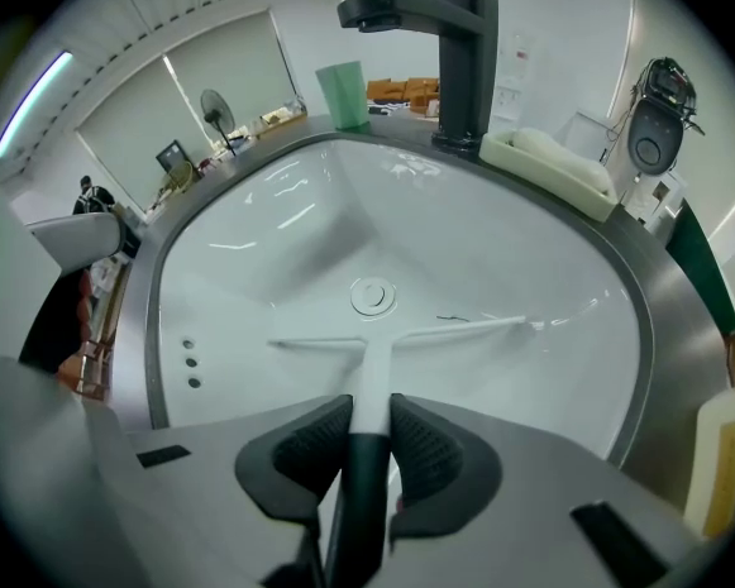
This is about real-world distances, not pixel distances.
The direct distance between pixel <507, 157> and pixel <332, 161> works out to twenty-five centimetres.
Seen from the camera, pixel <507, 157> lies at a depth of eleven centimetres.
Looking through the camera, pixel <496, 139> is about twelve centimetres away.
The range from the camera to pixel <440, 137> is sixteen centimetres.
